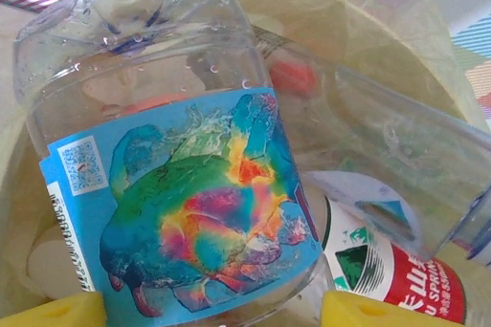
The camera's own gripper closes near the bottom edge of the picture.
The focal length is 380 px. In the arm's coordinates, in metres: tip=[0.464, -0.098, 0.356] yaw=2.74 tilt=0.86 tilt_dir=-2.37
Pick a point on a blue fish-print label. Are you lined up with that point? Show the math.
Blue fish-print label: pixel (187, 198)
Spot straight below the gripper: (213, 312)
Error right in the image ~ -0.011 m
Error up in the image ~ 0.026 m
Image right, in the arm's axes = (cos(yaw), sin(yaw)) = (cos(2.74), sin(2.74)) = (-0.920, 0.391)
Image up, in the arm's axes = (-sin(yaw), cos(yaw)) = (-0.391, -0.920)
Move = error right * image right + error up * image up = -0.011 * (-0.920, 0.391) + 0.026 * (-0.391, -0.920) = (0.000, -0.028) m
New position = tip + move = (0.464, -0.098) + (0.000, -0.028) = (0.464, -0.126) m
Length of the move = sqrt(0.000**2 + (-0.028)**2) = 0.028 m
Lined up (within 0.02 m)? 0.028 >= 0.02, so no
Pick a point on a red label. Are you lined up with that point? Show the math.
Red label: pixel (397, 274)
Spot straight below the gripper: (213, 312)
Error right in the image ~ 0.105 m
Error up in the image ~ 0.012 m
Image right, in the arm's axes = (cos(yaw), sin(yaw)) = (cos(2.74), sin(2.74)) = (-0.920, 0.391)
Image up, in the arm's axes = (-sin(yaw), cos(yaw)) = (-0.391, -0.920)
Move = error right * image right + error up * image up = 0.105 * (-0.920, 0.391) + 0.012 * (-0.391, -0.920) = (-0.101, 0.030) m
New position = tip + move = (0.464, -0.098) + (-0.101, 0.030) = (0.363, -0.068) m
Length of the move = sqrt((-0.101)**2 + 0.030**2) = 0.105 m
Lined up (within 0.02 m)? 0.105 >= 0.02, so no
